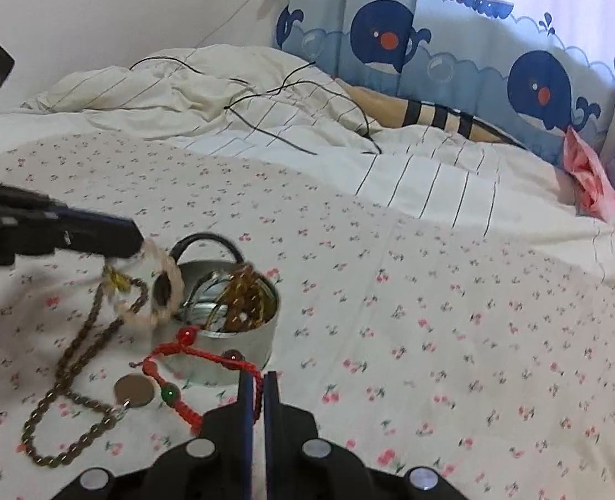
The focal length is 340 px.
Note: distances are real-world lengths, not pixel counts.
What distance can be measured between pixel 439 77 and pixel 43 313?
88.5 cm

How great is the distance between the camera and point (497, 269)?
0.34 m

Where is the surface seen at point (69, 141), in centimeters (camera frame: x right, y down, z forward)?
(-37.2, -19.4, 44.4)

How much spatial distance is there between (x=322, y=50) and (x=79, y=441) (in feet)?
3.14

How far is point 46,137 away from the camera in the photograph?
1.354 ft

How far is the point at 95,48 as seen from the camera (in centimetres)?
61.2

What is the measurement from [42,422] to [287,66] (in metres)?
0.91

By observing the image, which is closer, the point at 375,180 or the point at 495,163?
the point at 375,180

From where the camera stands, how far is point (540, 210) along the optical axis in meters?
0.45

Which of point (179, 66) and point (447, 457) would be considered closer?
point (447, 457)

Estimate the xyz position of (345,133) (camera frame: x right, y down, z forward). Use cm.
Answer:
(7.9, -23.3, 66.0)

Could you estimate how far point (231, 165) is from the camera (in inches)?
19.02

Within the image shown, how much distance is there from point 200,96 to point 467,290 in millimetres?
649

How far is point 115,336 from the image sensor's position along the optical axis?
203mm

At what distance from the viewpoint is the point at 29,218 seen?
4.52 inches

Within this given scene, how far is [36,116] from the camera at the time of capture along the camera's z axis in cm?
46.7

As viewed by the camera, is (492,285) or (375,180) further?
(375,180)
